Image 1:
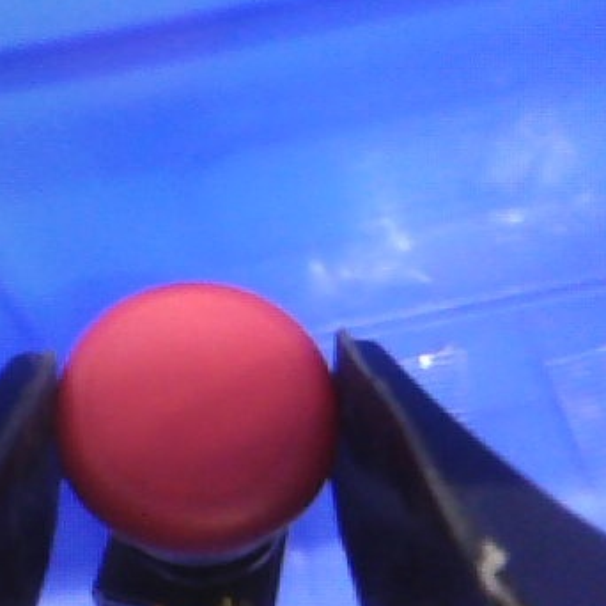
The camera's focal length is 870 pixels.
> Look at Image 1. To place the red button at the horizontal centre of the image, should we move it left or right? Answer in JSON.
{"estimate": "right"}
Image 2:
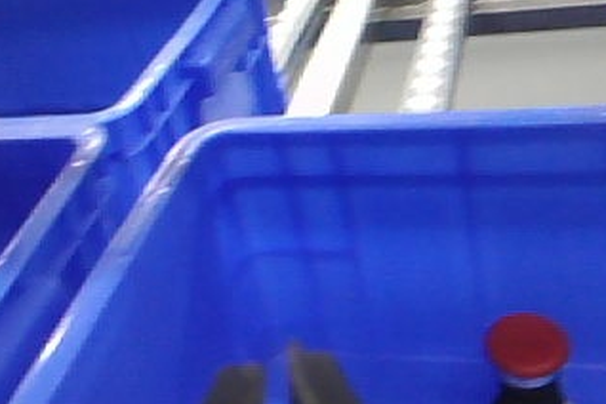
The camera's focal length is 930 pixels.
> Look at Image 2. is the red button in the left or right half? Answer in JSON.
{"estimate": "right"}
